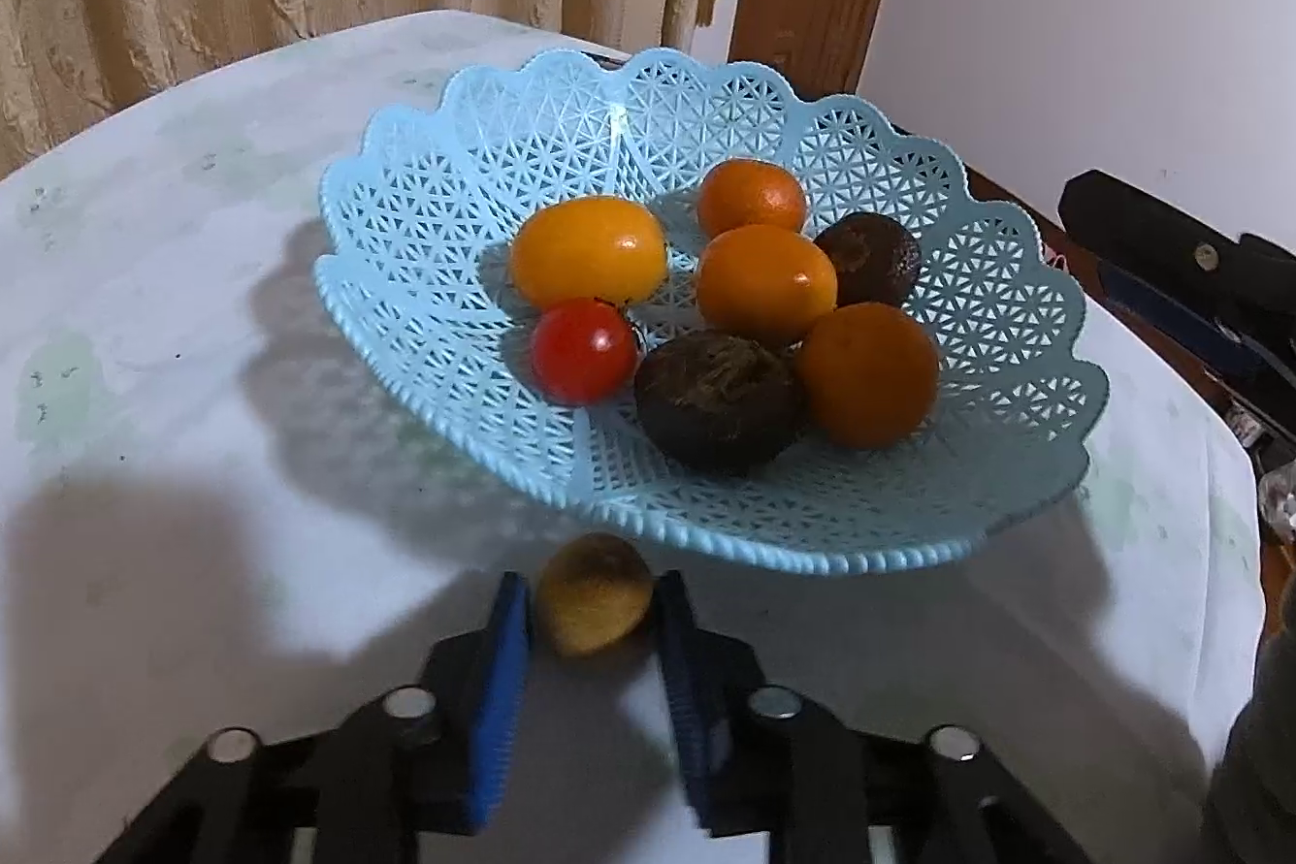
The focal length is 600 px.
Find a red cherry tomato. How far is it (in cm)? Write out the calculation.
Pixel: (584, 351)
Edges: (531, 368), (634, 335)
Size in the image = √((634 - 531)² + (368 - 335)²) = 108 px
Physical size ≈ 2.8 cm
Depth = focal length × physical size / size in the image = 600 × 2.8 / 108 = 15.6 cm
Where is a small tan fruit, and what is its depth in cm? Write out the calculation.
Pixel: (596, 593)
Edges: (541, 626), (643, 560)
Size in the image = √((643 - 541)² + (626 - 560)²) = 121 px
Physical size ≈ 2.5 cm
Depth = focal length × physical size / size in the image = 600 × 2.5 / 121 = 12.4 cm
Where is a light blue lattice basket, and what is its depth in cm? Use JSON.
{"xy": [1025, 380], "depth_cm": 13.5}
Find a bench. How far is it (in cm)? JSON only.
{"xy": [143, 341], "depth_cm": 17.1}
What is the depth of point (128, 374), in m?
0.16
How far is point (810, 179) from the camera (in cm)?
20.8
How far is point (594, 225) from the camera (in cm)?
15.7
